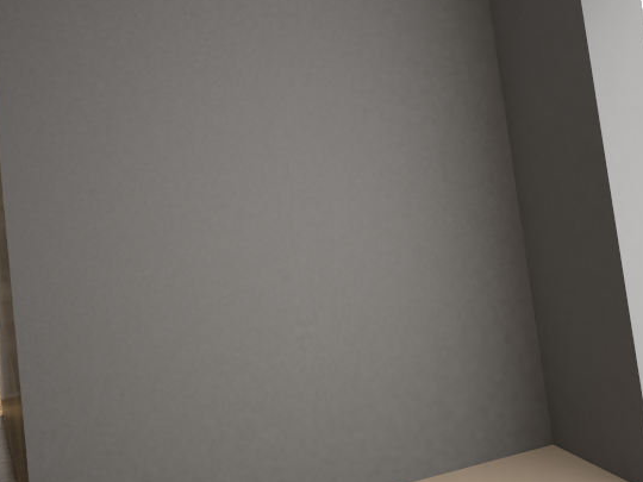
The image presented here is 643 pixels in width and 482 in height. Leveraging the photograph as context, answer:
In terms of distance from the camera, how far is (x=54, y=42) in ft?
13.8

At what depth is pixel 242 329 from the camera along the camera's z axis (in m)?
4.60

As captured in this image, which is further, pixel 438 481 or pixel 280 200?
pixel 438 481

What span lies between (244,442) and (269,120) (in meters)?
1.34

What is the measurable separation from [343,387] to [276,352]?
35cm

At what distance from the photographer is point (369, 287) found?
4784mm

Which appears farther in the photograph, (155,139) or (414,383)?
(414,383)

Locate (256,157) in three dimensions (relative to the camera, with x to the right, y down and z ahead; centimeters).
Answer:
(-28, -36, 455)

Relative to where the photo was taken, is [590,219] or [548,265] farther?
[548,265]

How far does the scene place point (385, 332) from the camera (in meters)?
4.83

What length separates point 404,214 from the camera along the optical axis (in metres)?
4.82

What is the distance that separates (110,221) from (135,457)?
3.10 ft

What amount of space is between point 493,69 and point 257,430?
194 cm

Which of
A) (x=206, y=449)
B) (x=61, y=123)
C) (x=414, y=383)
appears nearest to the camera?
(x=61, y=123)

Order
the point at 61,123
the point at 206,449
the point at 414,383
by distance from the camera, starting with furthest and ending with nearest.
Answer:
the point at 414,383
the point at 206,449
the point at 61,123

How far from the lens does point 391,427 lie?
4.87 m

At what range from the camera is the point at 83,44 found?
4248 mm

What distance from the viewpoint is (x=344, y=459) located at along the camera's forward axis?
481cm

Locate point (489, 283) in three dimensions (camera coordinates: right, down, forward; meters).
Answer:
(0.78, 0.18, 4.99)

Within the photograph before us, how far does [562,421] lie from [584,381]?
32 centimetres

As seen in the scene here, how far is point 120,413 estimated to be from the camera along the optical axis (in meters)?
4.45

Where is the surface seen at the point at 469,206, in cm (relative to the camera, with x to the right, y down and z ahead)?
(69, -17, 493)

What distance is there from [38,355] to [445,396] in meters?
1.82
